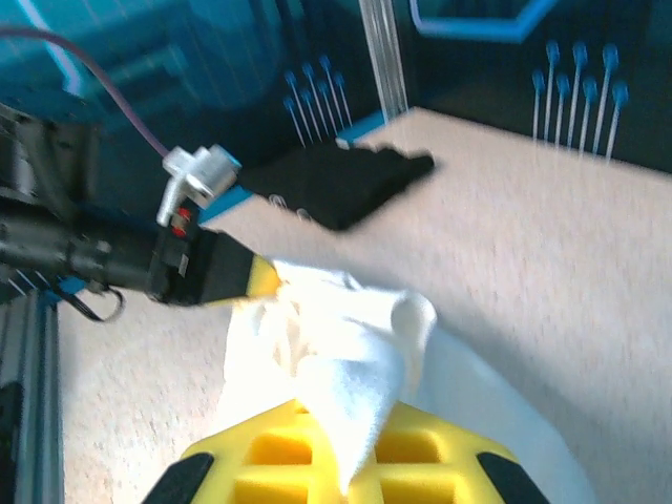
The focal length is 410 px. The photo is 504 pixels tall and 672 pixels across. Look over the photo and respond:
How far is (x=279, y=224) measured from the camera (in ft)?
2.002

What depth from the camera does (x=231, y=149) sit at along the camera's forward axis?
2.368ft

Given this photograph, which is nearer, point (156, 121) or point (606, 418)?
point (606, 418)

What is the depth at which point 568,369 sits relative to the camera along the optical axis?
0.332 metres

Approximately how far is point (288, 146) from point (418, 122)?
0.802 ft

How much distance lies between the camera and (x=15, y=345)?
550mm

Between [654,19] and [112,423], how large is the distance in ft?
2.240

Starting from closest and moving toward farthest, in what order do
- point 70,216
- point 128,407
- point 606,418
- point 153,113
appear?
point 70,216
point 606,418
point 128,407
point 153,113

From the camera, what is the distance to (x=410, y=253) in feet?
1.600

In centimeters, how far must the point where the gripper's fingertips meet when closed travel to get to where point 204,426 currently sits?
33.8

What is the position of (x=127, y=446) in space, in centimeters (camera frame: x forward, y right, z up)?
(38.5, -19.9, -18.0)

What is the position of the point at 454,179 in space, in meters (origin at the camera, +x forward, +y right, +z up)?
(0.580, 0.165, 0.109)

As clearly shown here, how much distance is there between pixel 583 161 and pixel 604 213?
11.4cm

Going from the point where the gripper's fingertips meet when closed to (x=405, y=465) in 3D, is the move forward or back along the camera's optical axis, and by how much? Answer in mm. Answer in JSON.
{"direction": "back", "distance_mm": 33}

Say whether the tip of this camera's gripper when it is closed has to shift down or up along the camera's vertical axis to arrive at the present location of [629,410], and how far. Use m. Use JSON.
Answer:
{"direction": "down", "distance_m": 0.078}

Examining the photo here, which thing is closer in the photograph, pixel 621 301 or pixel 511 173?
pixel 621 301

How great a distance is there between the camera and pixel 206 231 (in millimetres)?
313

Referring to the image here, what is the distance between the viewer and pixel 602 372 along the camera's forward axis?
323 mm

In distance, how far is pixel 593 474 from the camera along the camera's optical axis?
0.274 m

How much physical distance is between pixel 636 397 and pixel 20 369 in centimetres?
65.5

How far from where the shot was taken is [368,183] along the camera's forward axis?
557 millimetres

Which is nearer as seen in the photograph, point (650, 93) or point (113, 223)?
point (113, 223)

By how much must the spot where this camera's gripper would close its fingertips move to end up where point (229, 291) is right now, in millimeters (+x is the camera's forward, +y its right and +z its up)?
(221, -84, 8)

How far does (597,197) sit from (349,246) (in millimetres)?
299

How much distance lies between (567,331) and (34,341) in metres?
0.639

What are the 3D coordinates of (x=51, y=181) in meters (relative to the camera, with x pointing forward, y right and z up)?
(0.247, -0.173, 0.046)

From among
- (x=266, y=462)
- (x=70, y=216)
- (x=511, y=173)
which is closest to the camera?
(x=266, y=462)
